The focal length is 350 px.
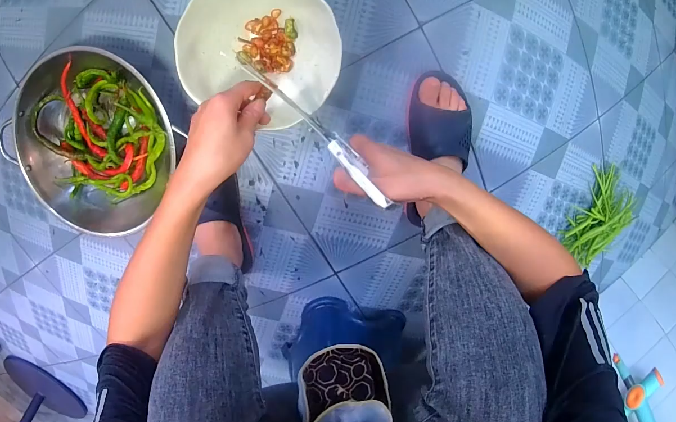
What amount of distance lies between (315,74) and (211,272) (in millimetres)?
282

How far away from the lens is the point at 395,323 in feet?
2.166

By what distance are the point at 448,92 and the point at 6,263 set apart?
3.378ft

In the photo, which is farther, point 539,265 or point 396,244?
point 396,244

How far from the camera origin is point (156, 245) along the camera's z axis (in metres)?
0.292

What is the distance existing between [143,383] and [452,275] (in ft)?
1.071

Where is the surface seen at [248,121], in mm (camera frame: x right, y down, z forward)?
(-89, -91, 334)

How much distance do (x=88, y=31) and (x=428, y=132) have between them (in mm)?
529

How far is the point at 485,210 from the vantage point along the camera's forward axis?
1.064 feet

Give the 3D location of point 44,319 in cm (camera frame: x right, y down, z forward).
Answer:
(-77.3, 33.4, 66.1)

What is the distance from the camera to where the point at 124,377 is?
26.6 cm

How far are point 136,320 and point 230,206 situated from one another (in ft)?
0.777

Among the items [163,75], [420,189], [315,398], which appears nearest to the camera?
[420,189]

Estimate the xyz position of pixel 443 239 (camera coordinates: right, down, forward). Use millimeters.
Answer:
(126, 36, 401)

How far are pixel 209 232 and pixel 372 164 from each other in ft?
0.885

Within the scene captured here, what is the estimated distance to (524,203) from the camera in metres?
0.604

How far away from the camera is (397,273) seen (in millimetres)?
640

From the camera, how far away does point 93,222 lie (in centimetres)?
46.6

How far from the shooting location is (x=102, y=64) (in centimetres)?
38.4

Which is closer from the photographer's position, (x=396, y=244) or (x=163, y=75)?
(x=163, y=75)

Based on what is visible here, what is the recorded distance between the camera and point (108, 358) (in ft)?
0.908

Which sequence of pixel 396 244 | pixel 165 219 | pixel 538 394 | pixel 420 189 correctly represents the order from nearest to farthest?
pixel 538 394 < pixel 165 219 < pixel 420 189 < pixel 396 244

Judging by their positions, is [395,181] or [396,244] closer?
[395,181]
